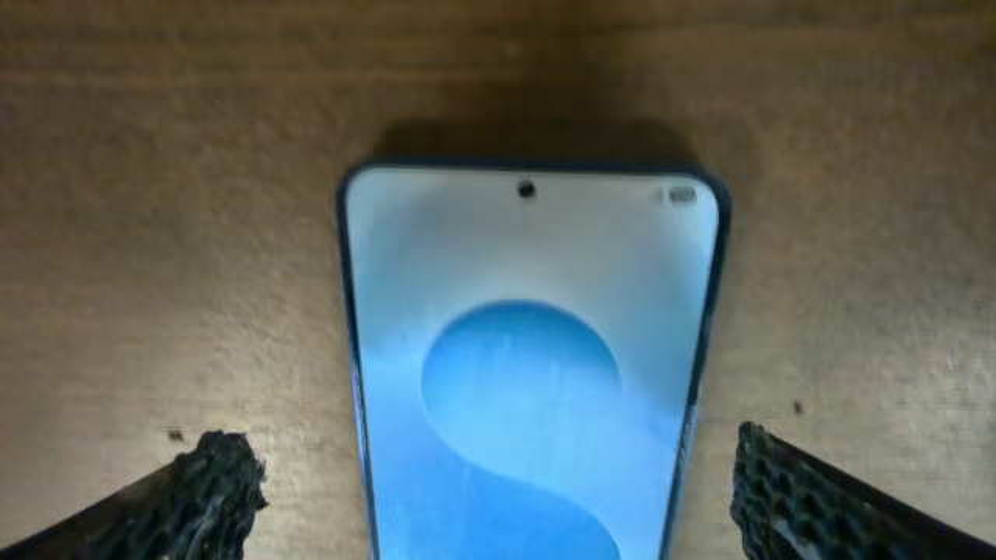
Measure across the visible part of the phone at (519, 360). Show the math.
True size ≈ 7.7 cm
Edges: (354, 360), (702, 360)
Size in the image = 702 - 354 = 348 px
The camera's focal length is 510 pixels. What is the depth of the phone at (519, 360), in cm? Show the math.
Depth = focal length · true size / size in the image = 510 · 7.7 / 348 = 11.3 cm
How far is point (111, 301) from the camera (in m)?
0.127
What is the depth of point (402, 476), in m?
0.127
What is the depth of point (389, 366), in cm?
11.5
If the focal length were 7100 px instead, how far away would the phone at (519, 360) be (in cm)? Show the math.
Depth = focal length · true size / size in the image = 7100 · 7.7 / 348 = 157.1 cm
